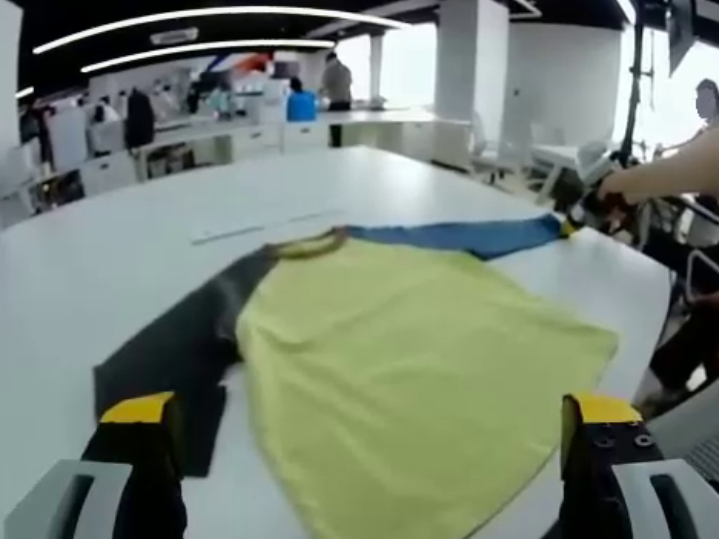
<question>Where along the depth axis is the spot at pixel [452, 85], counting from the camera?</question>
<answer>3.88 metres</answer>
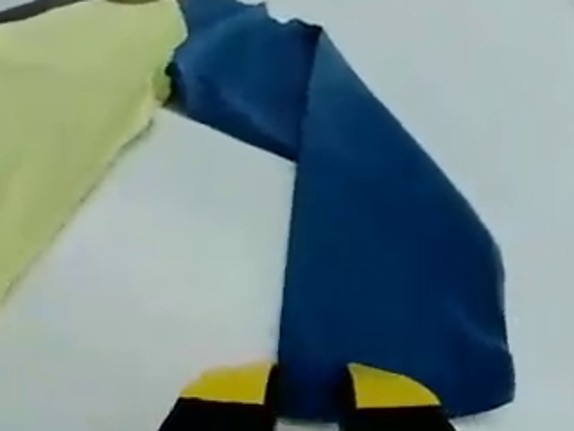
<question>Where along the depth axis is the spot at pixel [70, 257], counting from the camera?</question>
<answer>0.14 metres</answer>
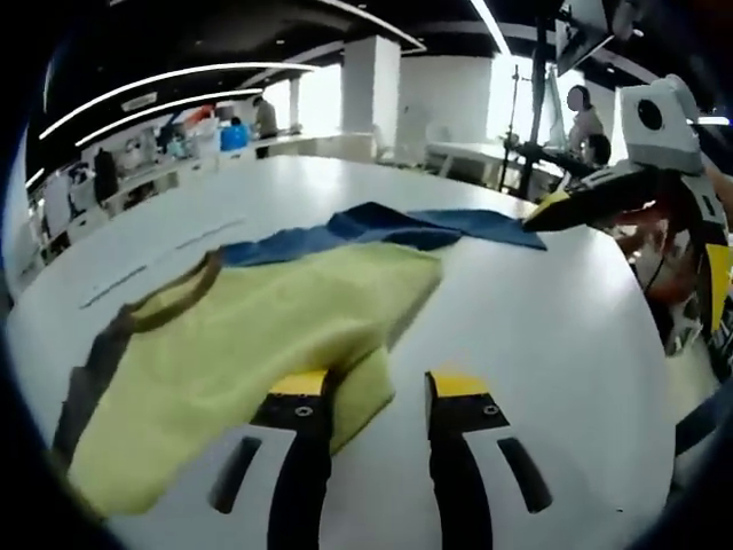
<question>Where along the depth axis is the spot at pixel [449, 226], counting from the camera?</question>
<answer>0.28 metres</answer>
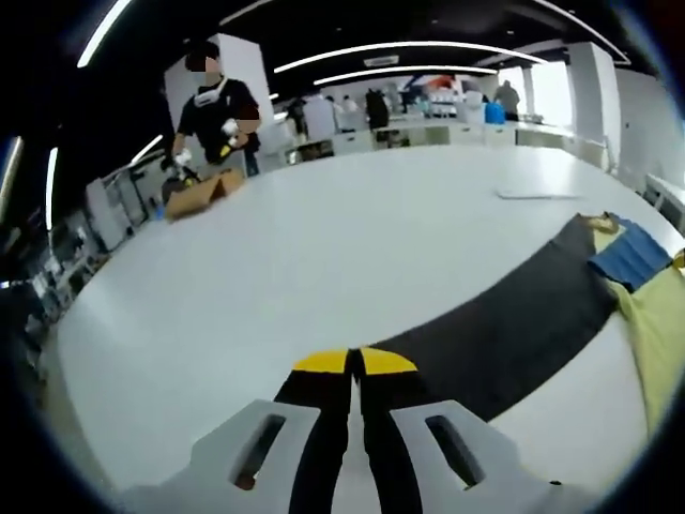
<question>Where along the depth axis is the spot at pixel [465, 172], counting from the camera?</question>
<answer>0.52 metres</answer>
